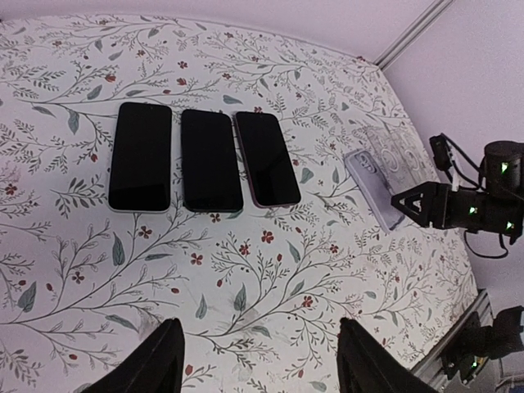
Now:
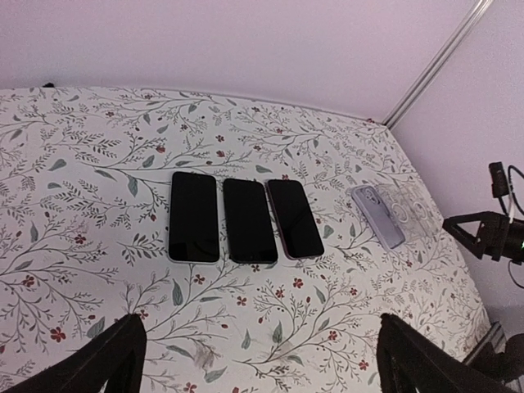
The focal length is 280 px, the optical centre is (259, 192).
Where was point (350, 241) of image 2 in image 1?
[333, 189]
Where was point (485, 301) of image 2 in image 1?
[474, 266]
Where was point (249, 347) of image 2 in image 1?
[205, 316]
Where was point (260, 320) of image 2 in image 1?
[219, 283]
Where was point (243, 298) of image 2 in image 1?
[199, 255]
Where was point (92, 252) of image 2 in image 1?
[22, 204]
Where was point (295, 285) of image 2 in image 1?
[263, 239]
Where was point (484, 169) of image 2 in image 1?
[483, 123]
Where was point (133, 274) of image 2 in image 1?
[68, 228]
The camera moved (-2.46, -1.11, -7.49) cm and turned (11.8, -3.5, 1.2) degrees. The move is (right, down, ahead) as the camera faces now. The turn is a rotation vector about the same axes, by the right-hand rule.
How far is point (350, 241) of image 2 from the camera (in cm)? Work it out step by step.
Match in image 1: (333, 189)
Lens distortion: small
With the camera's turn undone = (333, 189) rotated by (-11.8, 3.5, -1.2) degrees = (354, 246)
Disparity in y = 246 - 241 = 5 px, too small to triangulate
Depth by eye ~ 48.2 cm
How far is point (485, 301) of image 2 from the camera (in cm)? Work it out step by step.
Match in image 1: (474, 266)
Lens distortion: too large to triangulate
Depth by eye ~ 55.1 cm
